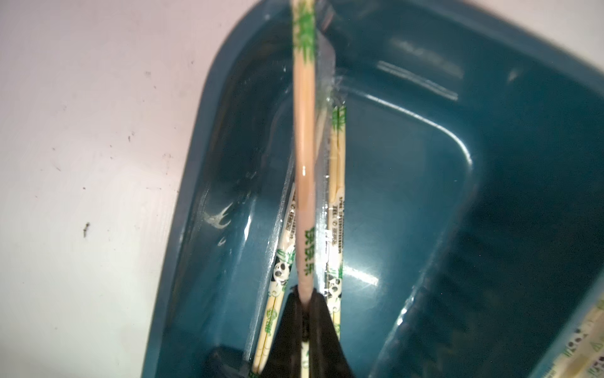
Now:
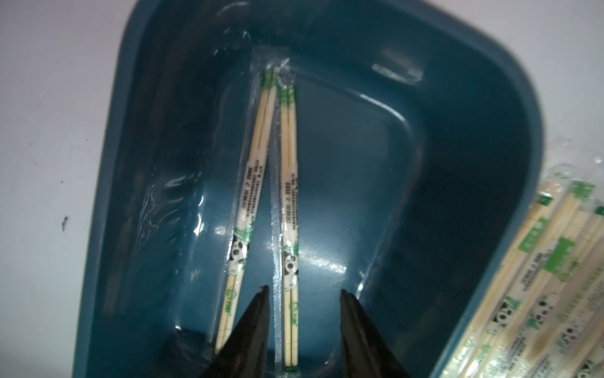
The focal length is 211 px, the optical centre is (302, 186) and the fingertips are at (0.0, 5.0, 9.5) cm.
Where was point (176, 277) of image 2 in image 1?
[219, 297]
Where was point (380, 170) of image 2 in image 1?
[431, 192]
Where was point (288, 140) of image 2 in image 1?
[336, 163]
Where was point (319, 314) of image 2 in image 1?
[358, 335]
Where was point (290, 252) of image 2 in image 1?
[335, 275]
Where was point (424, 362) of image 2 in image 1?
out of view
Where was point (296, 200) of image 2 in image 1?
[342, 223]
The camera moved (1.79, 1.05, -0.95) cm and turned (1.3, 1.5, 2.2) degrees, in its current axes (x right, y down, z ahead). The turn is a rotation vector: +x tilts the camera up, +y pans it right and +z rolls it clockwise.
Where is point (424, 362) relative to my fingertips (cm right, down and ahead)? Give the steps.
Match in image 1: out of view, so can't triangulate
Depth by eye ≈ 12.4 cm
Right of the camera ≈ 7.2 cm
Down from the camera ≈ 9.7 cm
Offset = (right, down, depth) − fingertips = (7.2, 9.7, 12.4) − (0.0, 5.0, 9.5) = (7.2, 4.7, 2.9) cm
Between the fingers? no
